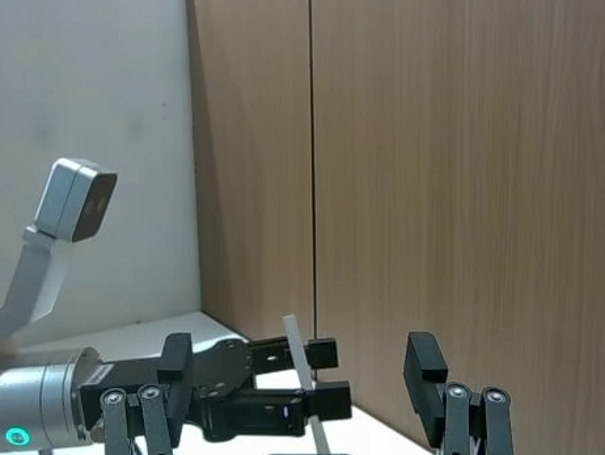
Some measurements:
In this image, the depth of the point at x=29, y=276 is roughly 27 cm.
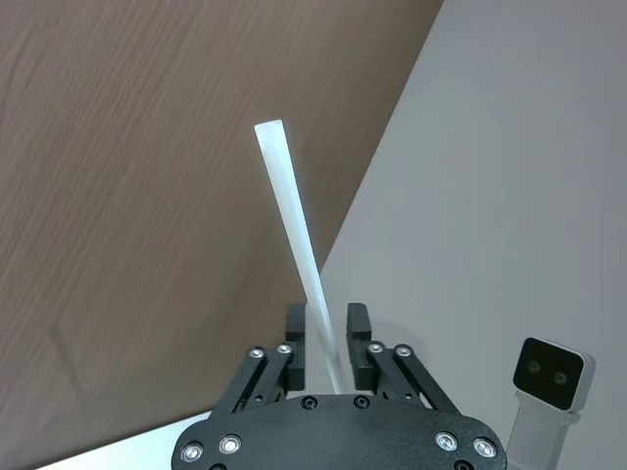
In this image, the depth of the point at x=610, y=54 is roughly 66 cm.
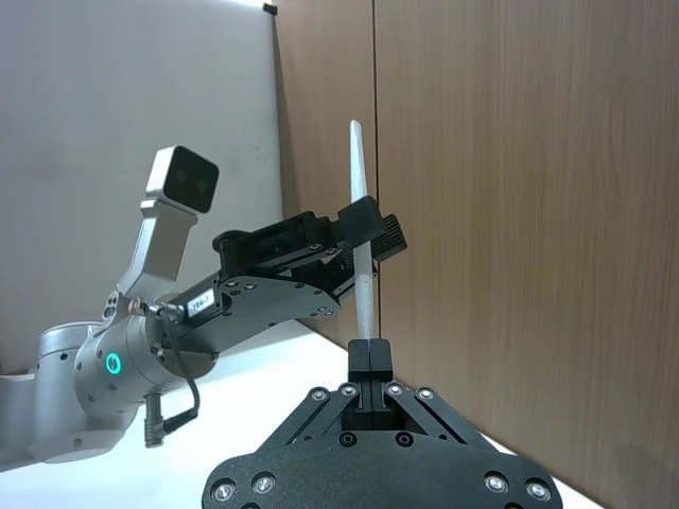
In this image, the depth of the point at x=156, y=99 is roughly 76 cm.
